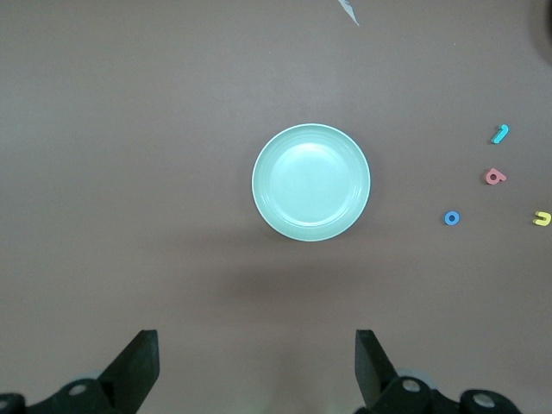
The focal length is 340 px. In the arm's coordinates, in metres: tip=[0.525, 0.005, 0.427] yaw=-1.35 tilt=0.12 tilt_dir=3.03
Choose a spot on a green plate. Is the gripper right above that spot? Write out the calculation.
Green plate: pixel (311, 172)
Where the gripper would land: (282, 198)
Gap right in the image ≈ 0.052 m
Gap up in the image ≈ 0.044 m
Image right, in the arm's axes = (cos(yaw), sin(yaw)) = (cos(-1.35), sin(-1.35)) = (0.219, -0.976)
Image up, in the arm's axes = (-sin(yaw), cos(yaw)) = (0.976, 0.219)
Move = gap right × image right + gap up × image up = 0.052 × (0.219, -0.976) + 0.044 × (0.976, 0.219) = (0.054, -0.041) m
Goal = tip + move = (0.525, 0.005) + (0.054, -0.041) = (0.579, -0.036) m
Length of the move = √(0.054² + (-0.041)²) = 0.068 m
Lined up (within 0.02 m)? 0.068 ≥ 0.02, so no
